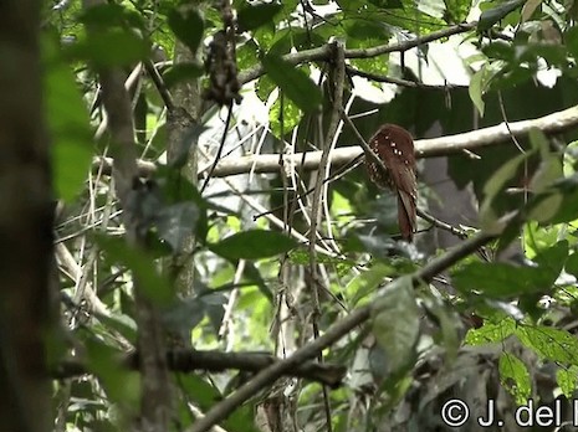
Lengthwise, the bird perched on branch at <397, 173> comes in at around 0.21 metres.
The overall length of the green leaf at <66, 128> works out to 0.15 metres.
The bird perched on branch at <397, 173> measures 0.08 metres across.
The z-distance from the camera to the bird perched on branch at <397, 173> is 2.75 metres.
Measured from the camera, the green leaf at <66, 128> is 1.43 metres away.
